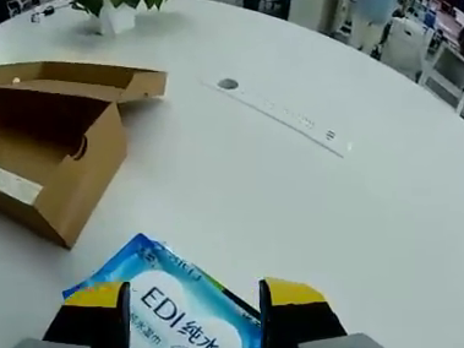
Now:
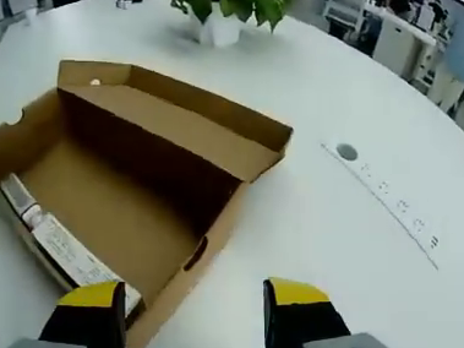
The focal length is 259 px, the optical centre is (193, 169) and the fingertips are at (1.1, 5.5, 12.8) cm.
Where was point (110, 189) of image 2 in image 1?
[37, 151]
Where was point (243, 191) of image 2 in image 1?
[125, 122]
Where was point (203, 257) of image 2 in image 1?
[94, 159]
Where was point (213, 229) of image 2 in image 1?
[90, 131]
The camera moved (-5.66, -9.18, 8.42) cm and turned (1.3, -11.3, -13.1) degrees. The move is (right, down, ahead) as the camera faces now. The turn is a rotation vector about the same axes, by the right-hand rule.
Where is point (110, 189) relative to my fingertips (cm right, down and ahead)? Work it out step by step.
In image 1: (37, 151)
Lens distortion: too large to triangulate
Estimated depth ≈ 30.7 cm
Right of the camera ≈ -10.2 cm
Down from the camera ≈ 2.4 cm
From the fingertips = (right, down, depth) − fingertips = (-10.2, 2.4, 30.7) − (1.1, 5.5, 12.8) = (-11.3, -3.1, 17.9) cm
Would the fingertips close on that exact spot? no
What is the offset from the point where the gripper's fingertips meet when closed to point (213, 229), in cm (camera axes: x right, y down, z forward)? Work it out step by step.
In image 1: (90, 131)
Lens distortion: small
Corrected for the turn = (90, 131) rotated by (-1.3, 11.3, 13.1) degrees = (155, 123)
Shift in y = 123 − 229 = -106 px
Pixels from centre = 123 − 169 = -46 px
Depth = (focal length × move down − pixels from centre × move ahead) / shift = (259 × (-9.18) − (-46) × 8.42) / (-106) = (-2377.62 − (-387.32)) / (-106) = -1990.3 / (-106) = 18.8 cm
Right of the camera = (x − centre x) × depth / focal length = (213 − 193) × 18.8 / 259 = 1.5 cm
Down from the camera = (y − centre y) × depth / focal length = (229 − 169) × 18.8 / 259 = 4.4 cm
From the fingertips = (right, down, depth) − fingertips = (1.5, 4.4, 18.8) − (1.1, 5.5, 12.8) = (0.4, -1.1, 6.0) cm
Would the fingertips close on that exact spot? no
